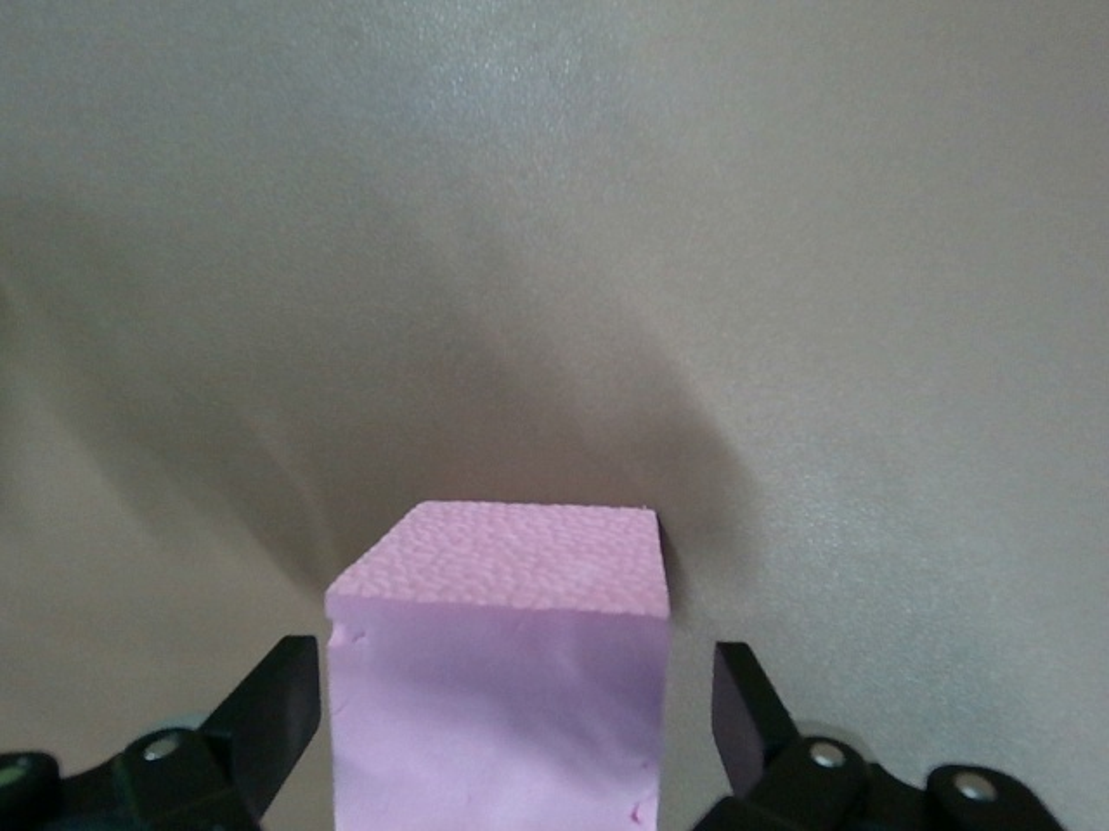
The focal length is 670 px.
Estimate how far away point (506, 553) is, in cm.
13.9
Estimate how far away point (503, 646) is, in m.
0.12
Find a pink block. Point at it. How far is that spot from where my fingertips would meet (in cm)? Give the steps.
Where the fingertips would meet: at (517, 676), depth ≈ 16.4 cm
Pink block: at (498, 644), depth ≈ 11.6 cm
Ahead = object depth - fingertip depth = 11.6 - 16.4 = -4.8 cm
Right of the fingertips ≈ 0.0 cm
Down from the fingertips ≈ -2.4 cm
Total distance = sqrt(ahead^2 + right^2 + down^2) = sqrt((-4.8)^2 + 0.0^2 + (-2.4)^2) = 5.4 cm
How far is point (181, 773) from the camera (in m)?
0.10
